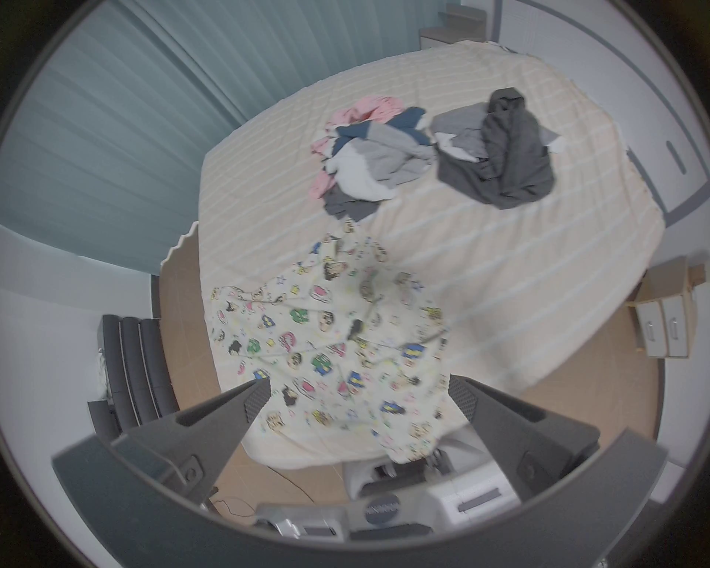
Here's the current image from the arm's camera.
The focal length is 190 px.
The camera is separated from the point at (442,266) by 39.3 centimetres.
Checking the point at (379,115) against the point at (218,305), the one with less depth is the point at (379,115).
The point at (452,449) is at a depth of 31.1 centimetres.
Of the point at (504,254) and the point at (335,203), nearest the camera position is the point at (504,254).
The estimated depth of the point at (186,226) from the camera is 128.2 centimetres.
